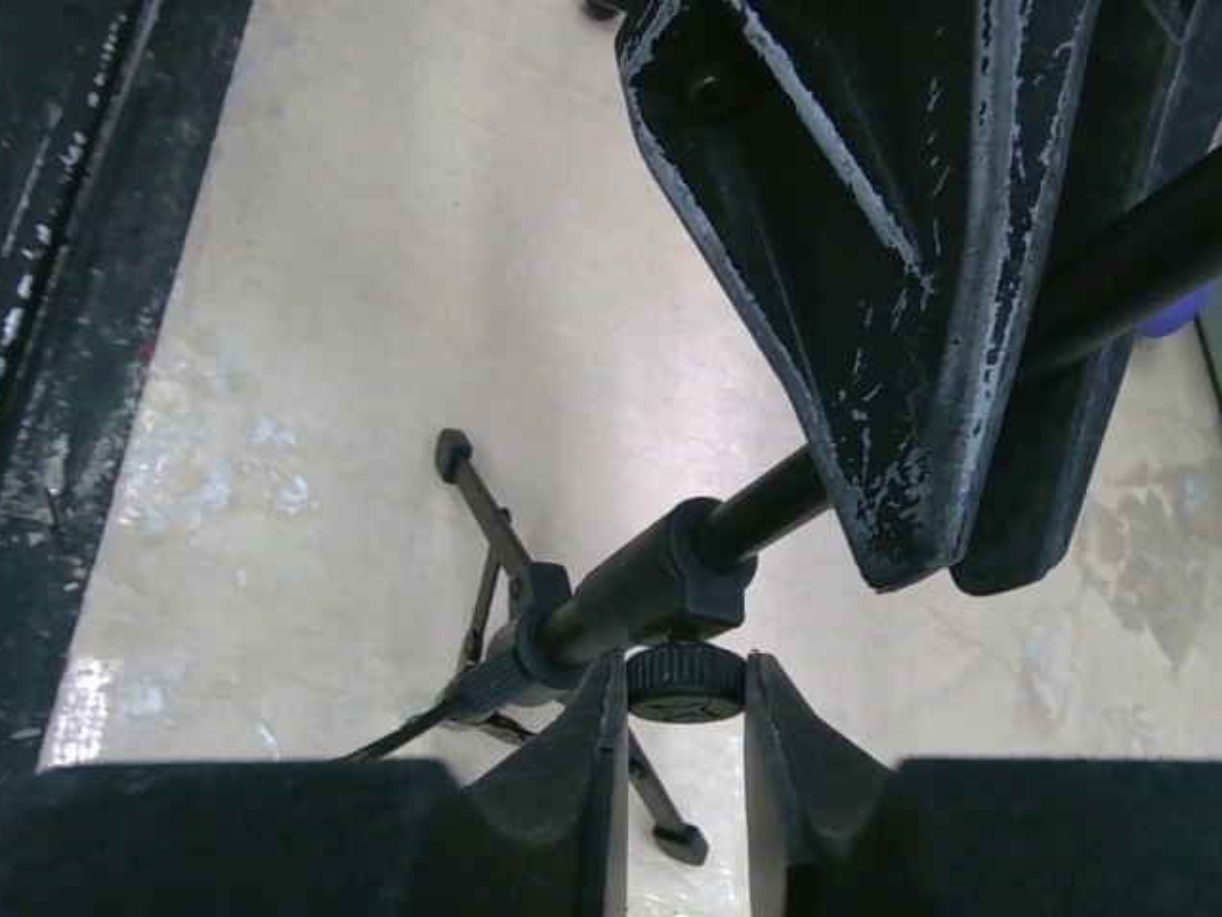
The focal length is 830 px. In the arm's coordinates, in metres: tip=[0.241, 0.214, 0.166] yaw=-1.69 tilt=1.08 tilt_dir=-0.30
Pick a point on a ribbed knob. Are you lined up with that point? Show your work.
Ribbed knob: pixel (684, 688)
Going straight down, the gripper lands at: (545, 708)
Error right in the image ~ -0.007 m, after correcting for the viewing angle (in raw pixels, the point is right of the landing spot)
Error up in the image ~ -0.004 m
Image right, in the arm's axes = (cos(yaw), sin(yaw)) = (cos(-1.69), sin(-1.69)) = (-0.119, -0.993)
Image up, in the arm's axes = (-sin(yaw), cos(yaw)) = (0.993, -0.119)
Move = error right * image right + error up * image up = -0.007 * (-0.119, -0.993) + (-0.004) * (0.993, -0.119) = (-0.003, 0.007) m
New position = tip + move = (0.241, 0.214) + (-0.003, 0.007) = (0.238, 0.221) m
Distance to move = sqrt((-0.003)**2 + 0.007**2) = 0.008 m
Lined up (within 0.02 m)? 0.008 < 0.02, so yes
